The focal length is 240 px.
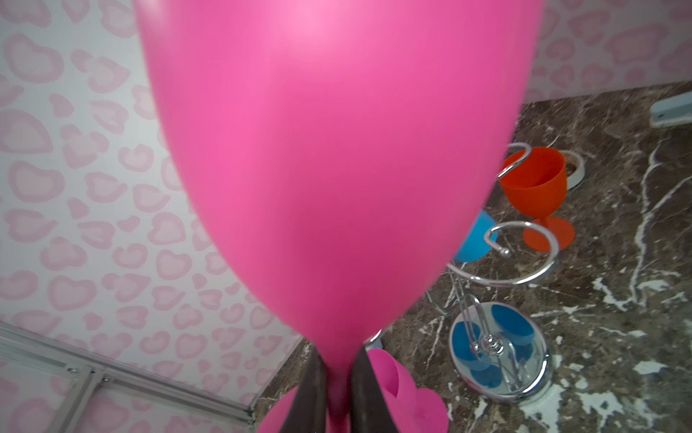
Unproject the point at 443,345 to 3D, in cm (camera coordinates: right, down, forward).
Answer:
(20.2, 22.8, 46.0)

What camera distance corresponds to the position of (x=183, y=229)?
22.11 inches

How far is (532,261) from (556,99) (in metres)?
0.450

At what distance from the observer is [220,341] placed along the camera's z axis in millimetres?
646

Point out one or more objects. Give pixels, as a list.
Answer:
- chrome wine glass rack (497, 352)

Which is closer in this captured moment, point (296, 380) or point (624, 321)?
point (624, 321)

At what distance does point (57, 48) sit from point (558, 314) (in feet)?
3.066

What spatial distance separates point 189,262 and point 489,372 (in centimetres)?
63.5

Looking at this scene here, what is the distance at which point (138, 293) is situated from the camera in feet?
1.783

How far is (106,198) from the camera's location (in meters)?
0.490

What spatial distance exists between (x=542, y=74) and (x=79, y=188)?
3.736 ft

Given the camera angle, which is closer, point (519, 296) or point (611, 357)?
point (611, 357)

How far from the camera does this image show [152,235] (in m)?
0.536

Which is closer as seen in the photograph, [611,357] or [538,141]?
[611,357]

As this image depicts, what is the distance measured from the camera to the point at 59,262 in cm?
47.5

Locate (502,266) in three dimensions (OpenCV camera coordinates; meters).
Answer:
(0.324, 0.091, 0.474)

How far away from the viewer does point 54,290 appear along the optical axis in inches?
18.85

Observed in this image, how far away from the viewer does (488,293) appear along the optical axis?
1.514 ft
